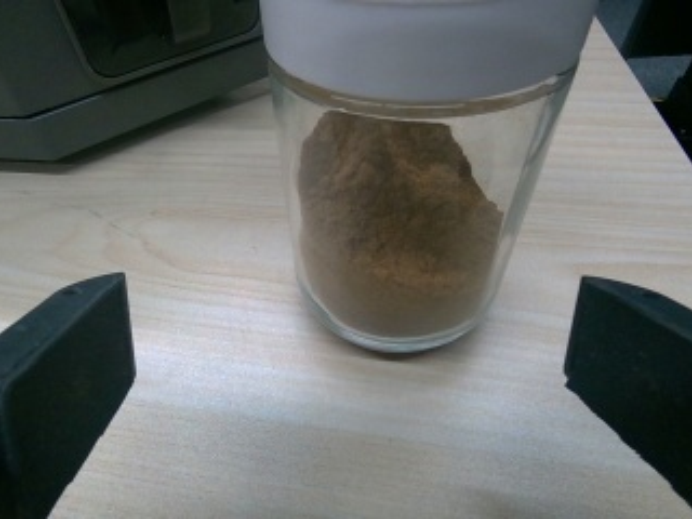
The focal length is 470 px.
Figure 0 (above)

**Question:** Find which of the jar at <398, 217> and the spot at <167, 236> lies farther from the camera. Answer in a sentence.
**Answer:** Of the jar at <398, 217> and the spot at <167, 236>, the more remote from the camera is the spot at <167, 236>.

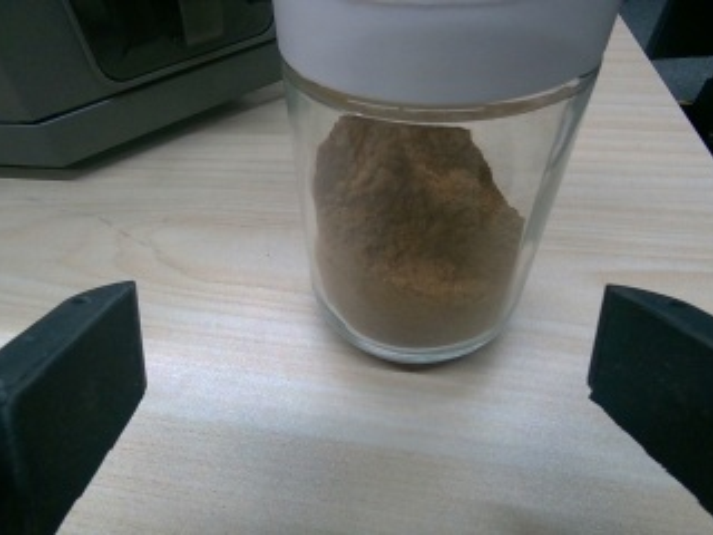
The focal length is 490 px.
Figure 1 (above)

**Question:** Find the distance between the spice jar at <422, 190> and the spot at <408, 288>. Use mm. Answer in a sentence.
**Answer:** Going straight from the spice jar at <422, 190> to the spot at <408, 288> covers 30 mm.

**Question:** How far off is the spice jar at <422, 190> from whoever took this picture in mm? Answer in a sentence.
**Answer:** From the lens, the spice jar at <422, 190> is about 104 mm away.

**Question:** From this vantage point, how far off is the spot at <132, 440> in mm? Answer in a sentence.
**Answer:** The spot at <132, 440> appears at a camera distance of 138 mm.

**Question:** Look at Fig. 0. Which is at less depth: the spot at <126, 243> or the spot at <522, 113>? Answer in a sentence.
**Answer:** Checking the spot at <126, 243> against the spot at <522, 113>, the one with less depth is the spot at <522, 113>.

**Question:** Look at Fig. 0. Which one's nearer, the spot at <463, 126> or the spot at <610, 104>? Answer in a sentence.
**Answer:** Of the spot at <463, 126> and the spot at <610, 104>, the shallower in depth is the spot at <463, 126>.

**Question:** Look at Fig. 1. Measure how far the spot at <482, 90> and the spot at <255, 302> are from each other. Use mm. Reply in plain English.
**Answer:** Straight-line distance, the spot at <482, 90> to the spot at <255, 302>: 115 mm.

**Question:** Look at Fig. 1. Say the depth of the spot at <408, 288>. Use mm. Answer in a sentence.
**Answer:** The depth at the spot at <408, 288> is 125 mm.

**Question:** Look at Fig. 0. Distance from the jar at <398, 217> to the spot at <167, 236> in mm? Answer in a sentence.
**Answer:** As the crow flies, the spot at <167, 236> to the jar at <398, 217> is 124 mm.

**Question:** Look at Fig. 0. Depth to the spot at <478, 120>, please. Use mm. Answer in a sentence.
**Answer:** The depth at the spot at <478, 120> is 94 mm.

